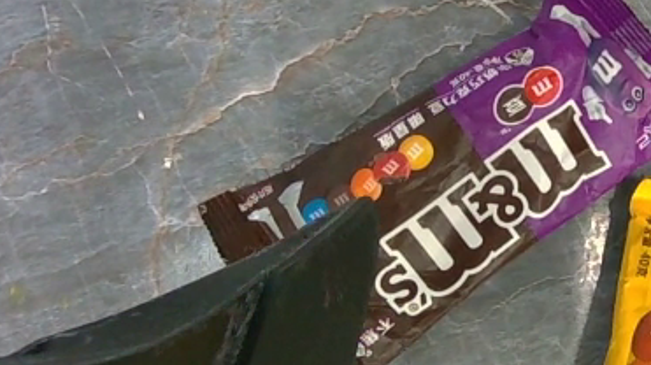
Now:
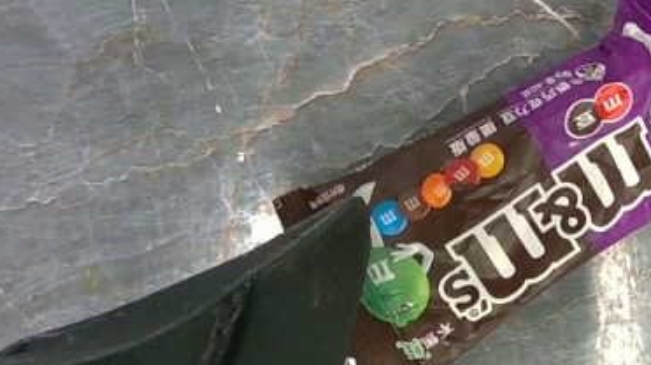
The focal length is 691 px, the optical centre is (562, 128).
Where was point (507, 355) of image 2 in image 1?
[454, 347]
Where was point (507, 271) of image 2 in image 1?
[445, 263]
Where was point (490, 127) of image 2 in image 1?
[418, 118]
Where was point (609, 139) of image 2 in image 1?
[542, 124]
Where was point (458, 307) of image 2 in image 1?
[397, 303]
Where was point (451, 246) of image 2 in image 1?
[385, 241]
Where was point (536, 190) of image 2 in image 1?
[469, 179]
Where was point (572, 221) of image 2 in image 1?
[510, 209]
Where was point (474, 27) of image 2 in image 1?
[403, 17]
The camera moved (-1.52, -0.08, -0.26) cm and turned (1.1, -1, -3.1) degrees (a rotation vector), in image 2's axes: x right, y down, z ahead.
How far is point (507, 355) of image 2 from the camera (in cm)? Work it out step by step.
Same point in image 1: (454, 347)
Lens distortion: small
With the camera's turn undone = (454, 347) rotated by (-1.1, 1, 3.1) degrees = (454, 355)
Shift in x = 454 - 507 = -53 px
Pixels from centre = 454 - 562 = -108 px
Depth = (focal length * move right - pixels from centre * move ahead) / shift = (691 * (-1.52) - (-108) * (-0.26)) / (-53) = (-1050.32 - 28.08) / (-53) = -1078.4 / (-53) = 20.3 cm
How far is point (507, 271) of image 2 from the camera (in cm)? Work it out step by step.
Same point in image 1: (445, 263)
Lens distortion: small
With the camera's turn undone = (445, 263) rotated by (-1.1, 1, 3.1) degrees = (449, 270)
Shift in x = 449 - 507 = -58 px
Pixels from centre = 449 - 562 = -113 px
Depth = (focal length * move right - pixels from centre * move ahead) / shift = (691 * (-1.52) - (-113) * (-0.26)) / (-58) = (-1050.32 - 29.38) / (-58) = -1079.7 / (-58) = 18.6 cm
